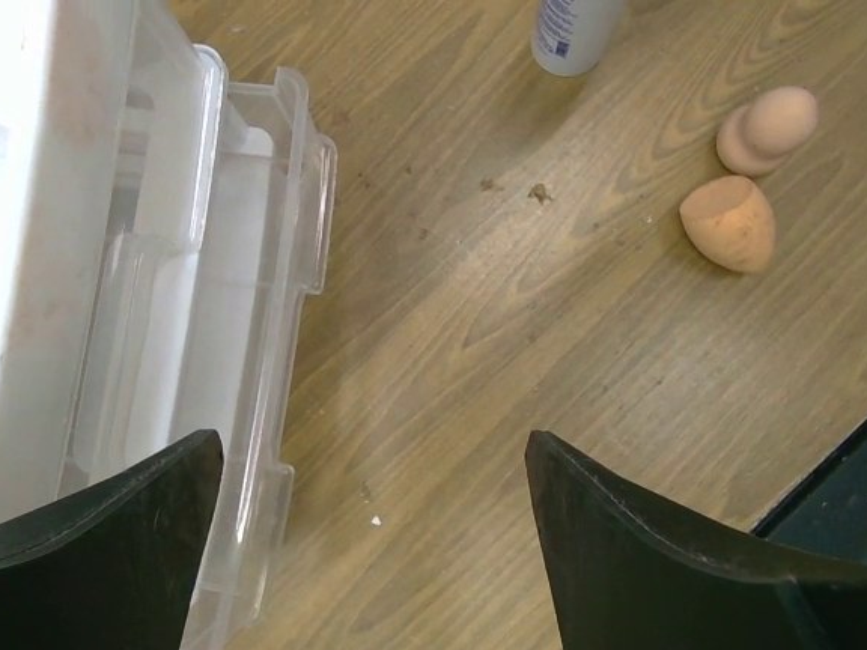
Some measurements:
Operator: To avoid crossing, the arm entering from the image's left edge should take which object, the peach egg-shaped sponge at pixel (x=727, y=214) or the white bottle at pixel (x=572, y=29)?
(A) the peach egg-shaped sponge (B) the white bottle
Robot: B
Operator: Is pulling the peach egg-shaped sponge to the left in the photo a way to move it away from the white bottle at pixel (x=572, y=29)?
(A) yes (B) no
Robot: B
